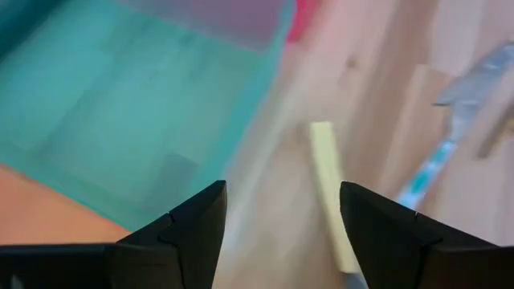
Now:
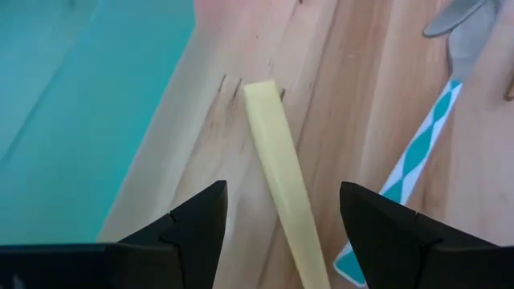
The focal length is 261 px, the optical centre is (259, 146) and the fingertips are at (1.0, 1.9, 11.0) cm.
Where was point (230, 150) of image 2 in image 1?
[290, 170]
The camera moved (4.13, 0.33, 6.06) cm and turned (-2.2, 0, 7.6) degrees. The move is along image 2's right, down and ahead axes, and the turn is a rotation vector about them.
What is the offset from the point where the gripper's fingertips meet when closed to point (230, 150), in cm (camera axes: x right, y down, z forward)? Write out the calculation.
Match in image 1: (290, 170)
Lens distortion: small
Without the rotation = (290, 170) rotated by (2.2, 0, -7.6) degrees = (292, 156)
Parallax in x = 292 − 230 = 62 px
Pixels from centre = 292 − 259 = 33 px
Depth = (focal length × move right − pixels from centre × move ahead) ÷ parallax = (261 × 4.13 − 33 × 6.06) ÷ 62 = (1077.93 − 199.98) ÷ 62 = 877.95 ÷ 62 = 14.2 cm
Right of the camera = (x − centre x) × depth ÷ focal length = (230 − 259) × 14.2 ÷ 261 = -1.6 cm
Down from the camera = (y − centre y) × depth ÷ focal length = (150 − 146) × 14.2 ÷ 261 = 0.2 cm
From the fingertips = (right, down, depth) − fingertips = (-1.6, 0.2, 14.2) − (1.0, 1.9, 11.0) = (-2.6, -1.7, 3.2) cm
Between the fingers? no
